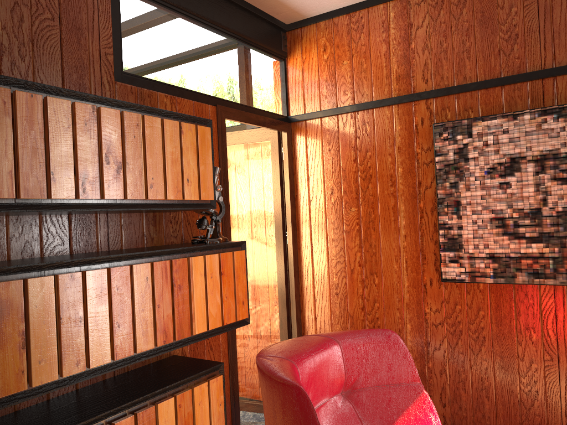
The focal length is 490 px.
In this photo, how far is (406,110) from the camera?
283 centimetres

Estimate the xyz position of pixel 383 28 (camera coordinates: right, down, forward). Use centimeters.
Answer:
(59, -108, 289)

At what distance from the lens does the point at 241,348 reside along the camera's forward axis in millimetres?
3365

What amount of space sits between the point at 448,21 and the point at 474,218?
3.57 ft

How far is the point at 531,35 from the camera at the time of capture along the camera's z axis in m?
2.47

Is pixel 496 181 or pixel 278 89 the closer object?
pixel 496 181

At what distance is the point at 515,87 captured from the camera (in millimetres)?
2514

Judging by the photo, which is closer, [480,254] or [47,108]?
[47,108]

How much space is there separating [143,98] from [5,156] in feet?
3.04

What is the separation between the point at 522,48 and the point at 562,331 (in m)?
1.43

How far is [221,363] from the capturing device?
6.94ft

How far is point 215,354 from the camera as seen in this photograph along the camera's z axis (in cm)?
253

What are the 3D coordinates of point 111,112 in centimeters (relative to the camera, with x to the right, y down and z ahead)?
(-59, -34, 167)

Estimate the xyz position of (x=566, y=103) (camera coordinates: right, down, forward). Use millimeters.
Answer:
(1377, -533, 2393)

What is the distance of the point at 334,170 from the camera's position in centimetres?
309

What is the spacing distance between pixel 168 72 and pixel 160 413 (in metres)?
1.53

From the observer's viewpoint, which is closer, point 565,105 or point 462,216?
point 565,105

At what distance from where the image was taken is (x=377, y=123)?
9.59 ft

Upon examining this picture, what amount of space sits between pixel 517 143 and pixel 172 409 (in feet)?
6.62

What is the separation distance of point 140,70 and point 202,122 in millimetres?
424

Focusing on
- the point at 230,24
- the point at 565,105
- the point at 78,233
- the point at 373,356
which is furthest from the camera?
the point at 230,24

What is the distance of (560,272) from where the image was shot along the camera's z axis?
2.37 m

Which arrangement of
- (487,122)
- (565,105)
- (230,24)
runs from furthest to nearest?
(230,24) > (487,122) > (565,105)
